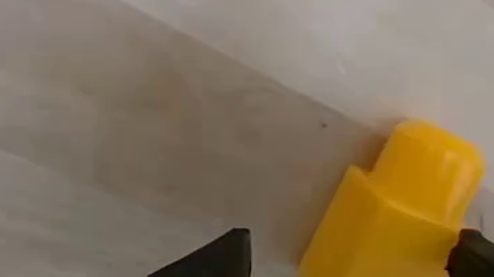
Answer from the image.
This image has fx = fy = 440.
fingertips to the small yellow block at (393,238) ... 10 mm
